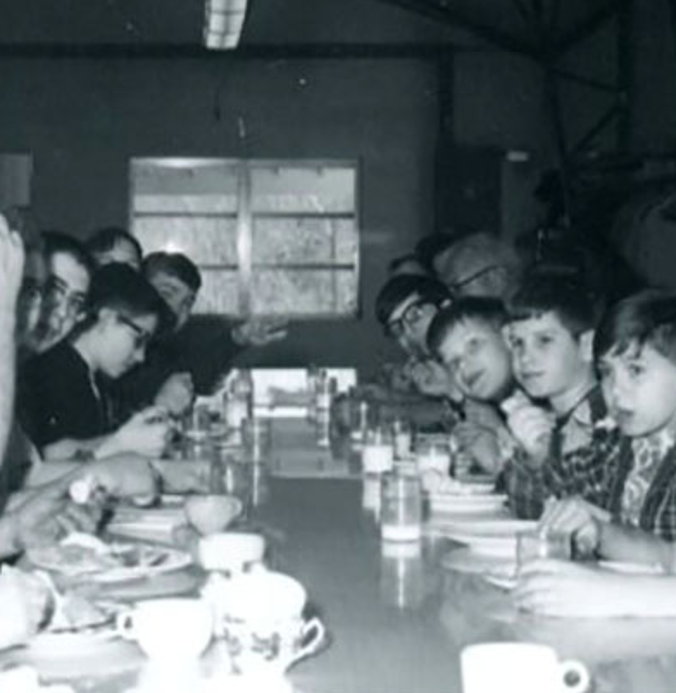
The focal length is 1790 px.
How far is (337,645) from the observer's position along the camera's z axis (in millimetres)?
2426

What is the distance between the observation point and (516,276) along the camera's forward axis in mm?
8847

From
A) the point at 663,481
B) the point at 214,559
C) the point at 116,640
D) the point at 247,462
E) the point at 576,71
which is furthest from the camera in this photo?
the point at 576,71

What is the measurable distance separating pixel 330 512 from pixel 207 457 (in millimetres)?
1328

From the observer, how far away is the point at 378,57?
13.2 m

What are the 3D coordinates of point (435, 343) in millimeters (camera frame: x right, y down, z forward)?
(332, -8, 6146)

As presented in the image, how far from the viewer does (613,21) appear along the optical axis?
482 inches

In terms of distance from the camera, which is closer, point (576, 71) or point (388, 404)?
point (388, 404)

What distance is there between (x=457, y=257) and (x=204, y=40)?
4.72m

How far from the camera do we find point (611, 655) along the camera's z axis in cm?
233

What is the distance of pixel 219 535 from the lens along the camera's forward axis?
3049 mm

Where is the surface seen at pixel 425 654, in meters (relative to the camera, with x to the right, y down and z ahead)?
(0.12, 0.41, 2.37)

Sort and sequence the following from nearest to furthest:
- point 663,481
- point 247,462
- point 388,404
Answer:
point 663,481, point 247,462, point 388,404

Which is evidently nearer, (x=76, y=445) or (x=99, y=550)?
(x=99, y=550)

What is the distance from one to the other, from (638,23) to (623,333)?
8.34m

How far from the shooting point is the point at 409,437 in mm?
5590

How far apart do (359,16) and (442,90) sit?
811 mm

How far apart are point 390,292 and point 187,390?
1311 mm

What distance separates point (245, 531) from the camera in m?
3.73

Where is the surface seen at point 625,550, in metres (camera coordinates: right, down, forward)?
(0.51, 0.36, 3.18)

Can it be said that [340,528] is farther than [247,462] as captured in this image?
No

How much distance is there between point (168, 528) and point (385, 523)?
0.52 meters

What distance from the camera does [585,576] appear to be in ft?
8.41
